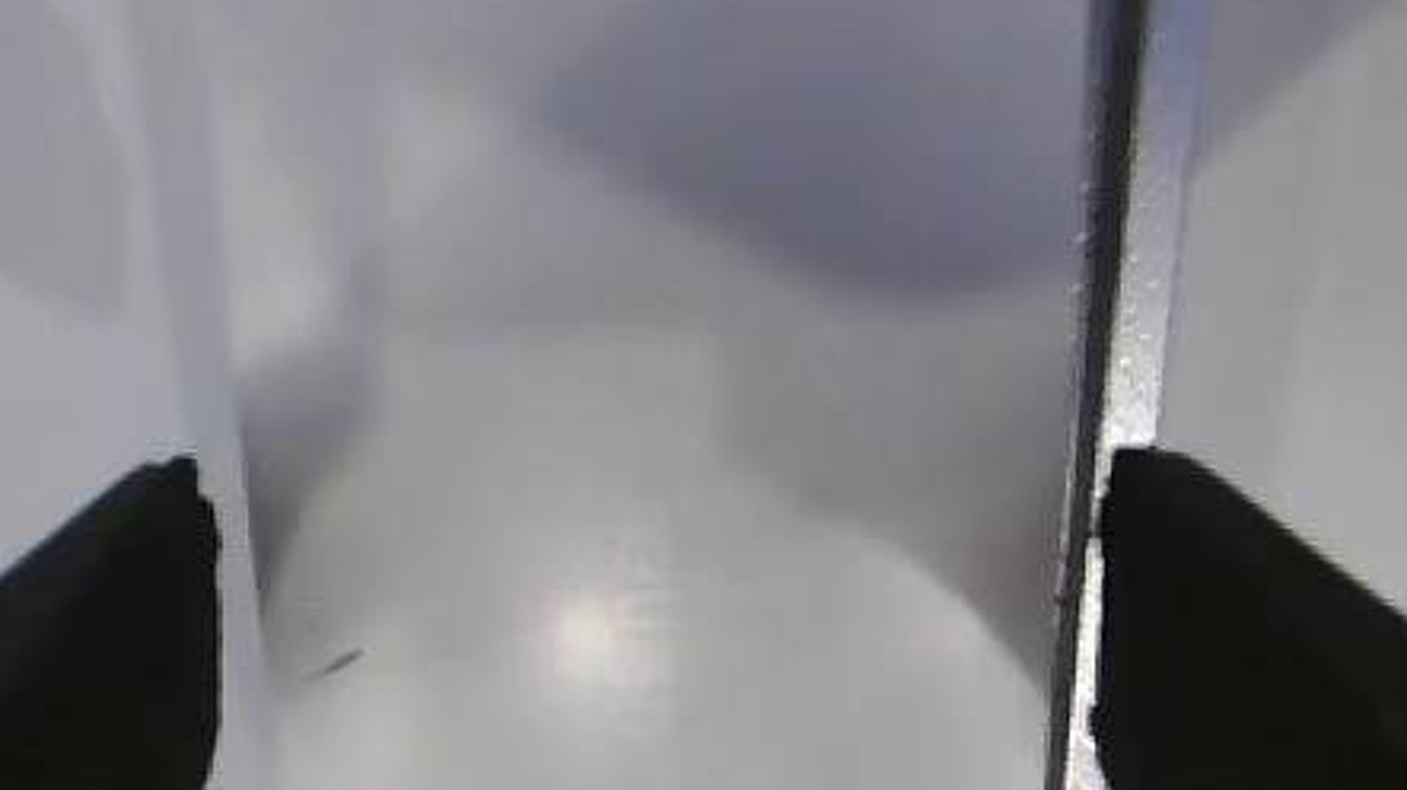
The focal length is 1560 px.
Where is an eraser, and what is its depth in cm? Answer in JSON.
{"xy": [641, 320], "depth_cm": 11.9}
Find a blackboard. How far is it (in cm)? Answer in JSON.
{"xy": [657, 253], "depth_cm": 11.7}
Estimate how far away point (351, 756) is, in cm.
13.1
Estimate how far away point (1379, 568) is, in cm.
16.2
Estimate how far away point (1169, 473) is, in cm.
11.2
